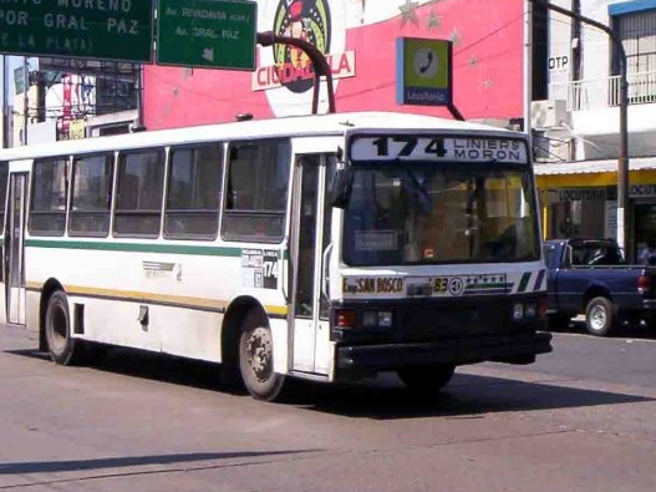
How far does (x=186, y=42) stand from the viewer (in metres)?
24.5

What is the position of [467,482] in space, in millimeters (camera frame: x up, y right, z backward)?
(-1749, 1031, -9613)

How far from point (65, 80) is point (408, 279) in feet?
204

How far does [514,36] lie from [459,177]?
24.2 meters

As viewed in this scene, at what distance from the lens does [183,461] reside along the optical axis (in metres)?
10.6

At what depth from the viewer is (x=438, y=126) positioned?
1324cm

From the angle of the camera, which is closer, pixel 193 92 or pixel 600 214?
pixel 600 214

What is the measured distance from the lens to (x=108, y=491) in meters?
9.33

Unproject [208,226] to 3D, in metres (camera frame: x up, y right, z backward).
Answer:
(0.23, -1.37, -14.80)

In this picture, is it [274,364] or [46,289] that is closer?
[274,364]

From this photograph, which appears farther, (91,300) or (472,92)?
(472,92)

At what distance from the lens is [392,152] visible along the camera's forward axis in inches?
506

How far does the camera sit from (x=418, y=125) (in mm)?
13138

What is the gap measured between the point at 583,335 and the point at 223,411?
14.1m

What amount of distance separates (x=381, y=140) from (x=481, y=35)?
25682mm

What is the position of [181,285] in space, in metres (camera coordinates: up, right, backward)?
(-0.47, -1.73, -15.22)

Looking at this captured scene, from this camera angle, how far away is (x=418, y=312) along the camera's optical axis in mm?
12775

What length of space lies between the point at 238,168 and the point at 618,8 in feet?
71.4

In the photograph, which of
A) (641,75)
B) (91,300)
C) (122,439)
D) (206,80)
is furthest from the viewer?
(206,80)

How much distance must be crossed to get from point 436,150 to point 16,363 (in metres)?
8.26

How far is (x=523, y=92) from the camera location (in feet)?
119

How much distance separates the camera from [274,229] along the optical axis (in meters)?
13.6

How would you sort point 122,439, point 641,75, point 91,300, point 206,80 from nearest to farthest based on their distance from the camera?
point 122,439 < point 91,300 < point 641,75 < point 206,80
